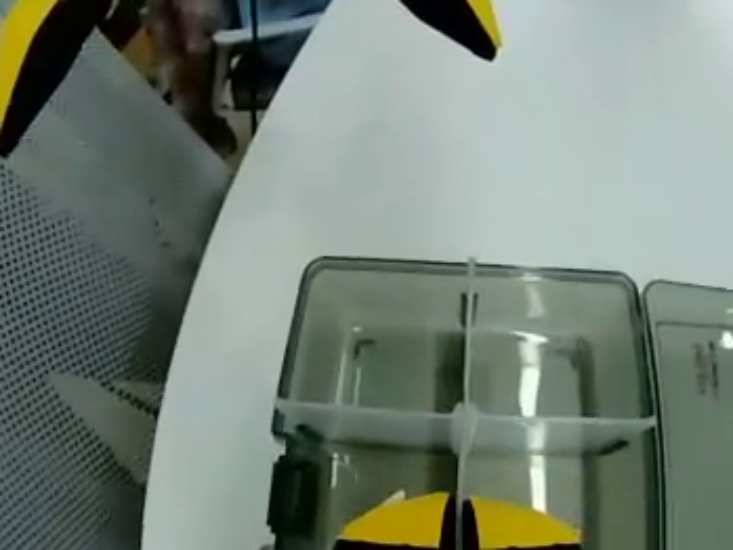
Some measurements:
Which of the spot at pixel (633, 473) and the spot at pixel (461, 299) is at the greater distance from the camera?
The spot at pixel (461, 299)
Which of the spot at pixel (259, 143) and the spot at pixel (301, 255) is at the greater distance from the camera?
The spot at pixel (259, 143)
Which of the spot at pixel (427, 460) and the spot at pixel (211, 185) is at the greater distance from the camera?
The spot at pixel (211, 185)
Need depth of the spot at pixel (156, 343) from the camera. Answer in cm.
21.7 centimeters
